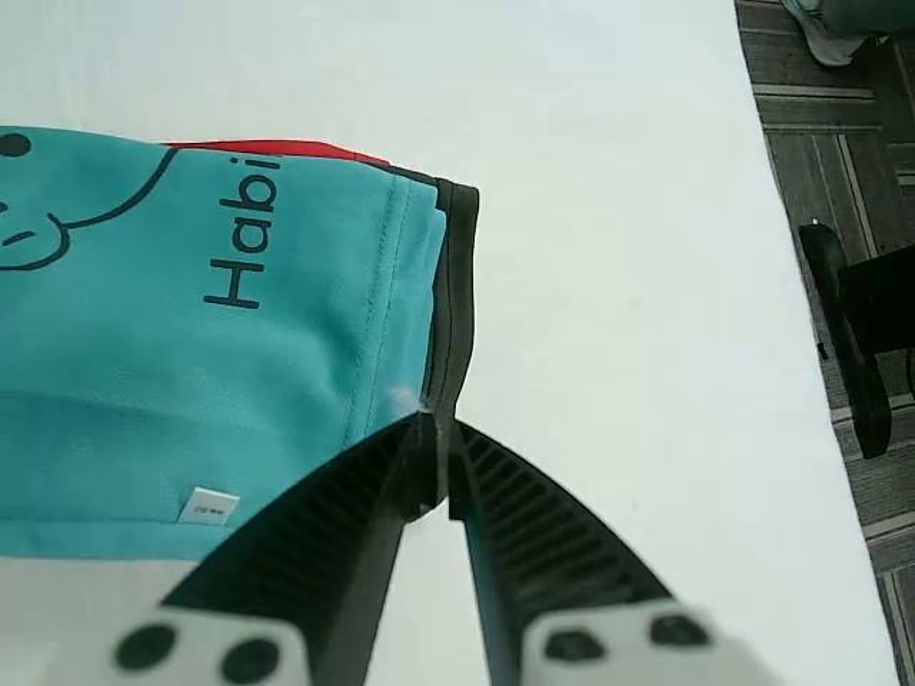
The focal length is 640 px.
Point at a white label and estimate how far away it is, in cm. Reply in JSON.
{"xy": [208, 506], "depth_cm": 19.6}
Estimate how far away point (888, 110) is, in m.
1.461
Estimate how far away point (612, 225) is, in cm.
34.4
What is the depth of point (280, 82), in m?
0.303
